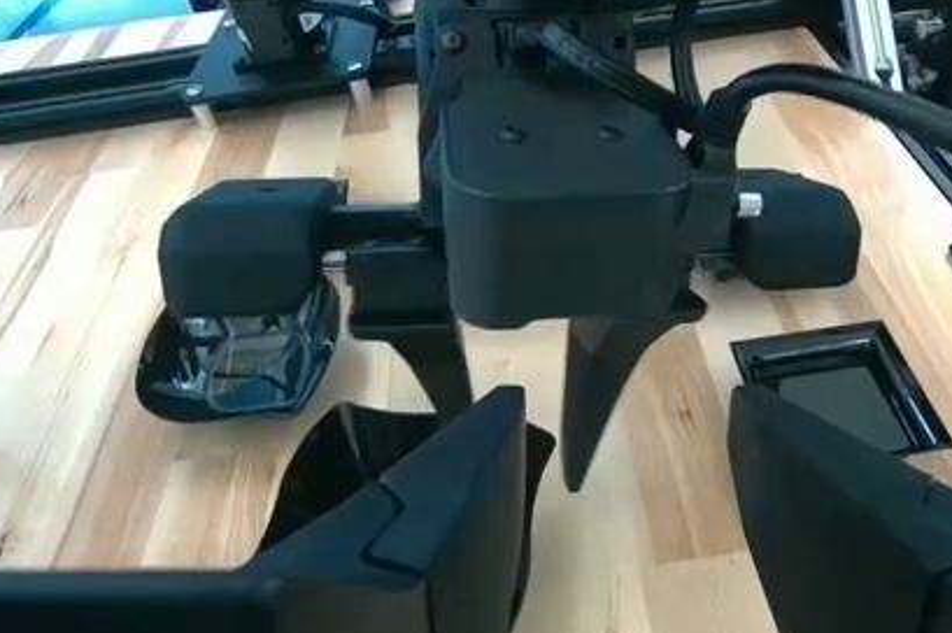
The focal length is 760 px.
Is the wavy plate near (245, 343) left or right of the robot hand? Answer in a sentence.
For alignment with the wavy plate near (245, 343), the direction of travel is left.
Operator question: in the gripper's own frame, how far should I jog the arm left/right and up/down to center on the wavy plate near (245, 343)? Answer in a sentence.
Aligning the claw with the wavy plate near (245, 343) in the end effector's frame takes 5.8 inches left and 2.9 inches down.
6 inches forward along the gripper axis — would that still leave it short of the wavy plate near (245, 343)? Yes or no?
yes
